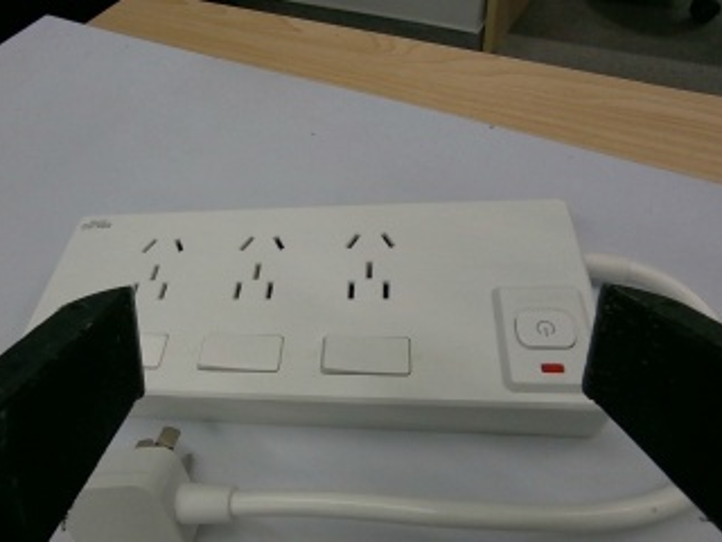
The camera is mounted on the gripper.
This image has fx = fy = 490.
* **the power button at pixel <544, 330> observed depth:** 0.16 metres
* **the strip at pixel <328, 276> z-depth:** 0.19 metres
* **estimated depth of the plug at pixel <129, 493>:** 0.13 metres
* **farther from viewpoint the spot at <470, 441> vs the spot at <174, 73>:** the spot at <174, 73>
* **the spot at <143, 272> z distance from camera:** 0.20 metres
